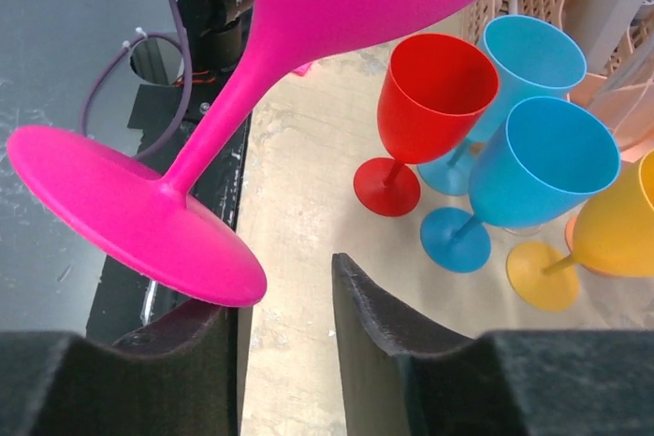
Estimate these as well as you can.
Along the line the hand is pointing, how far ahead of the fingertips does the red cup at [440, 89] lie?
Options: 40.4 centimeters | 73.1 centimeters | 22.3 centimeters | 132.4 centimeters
22.3 centimeters
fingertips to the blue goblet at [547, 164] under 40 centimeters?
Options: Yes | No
Yes
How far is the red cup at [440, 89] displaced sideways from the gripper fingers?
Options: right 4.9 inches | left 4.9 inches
right 4.9 inches
